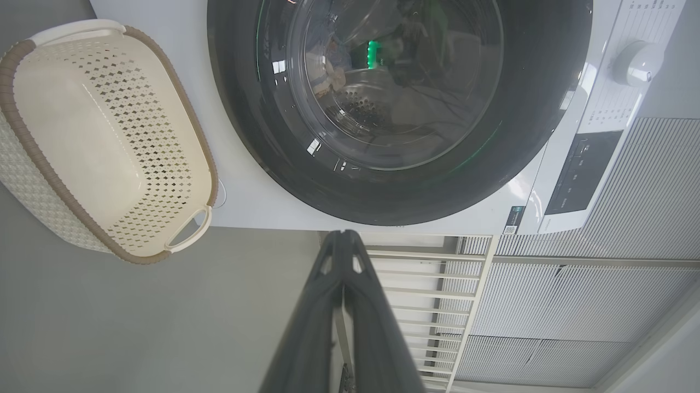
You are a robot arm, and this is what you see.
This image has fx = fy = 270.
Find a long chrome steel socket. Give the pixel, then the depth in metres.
I can't find the long chrome steel socket in this picture.

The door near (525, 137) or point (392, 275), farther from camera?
point (392, 275)

